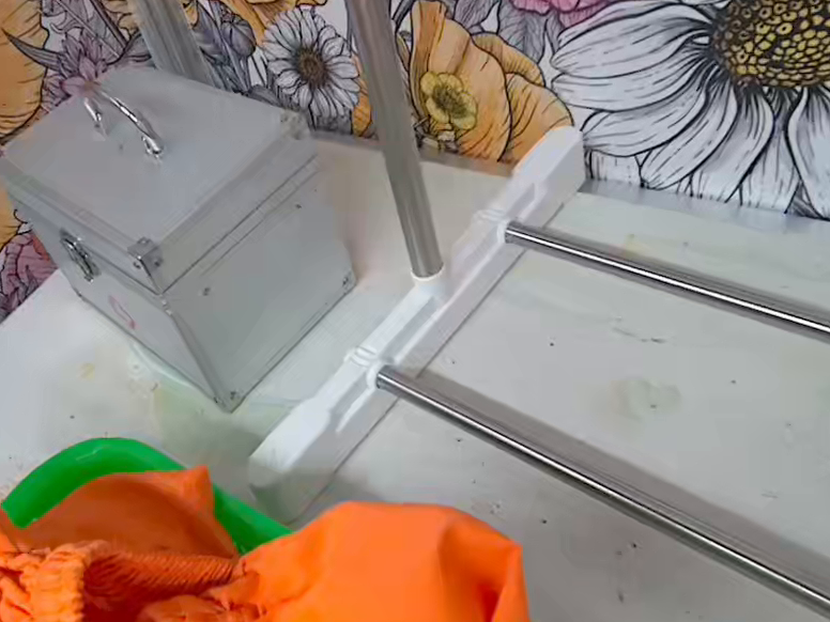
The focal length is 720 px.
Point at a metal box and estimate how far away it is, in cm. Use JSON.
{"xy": [159, 181], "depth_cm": 51.0}
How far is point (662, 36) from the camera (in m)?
0.53
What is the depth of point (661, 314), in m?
0.51
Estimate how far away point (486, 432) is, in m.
0.46
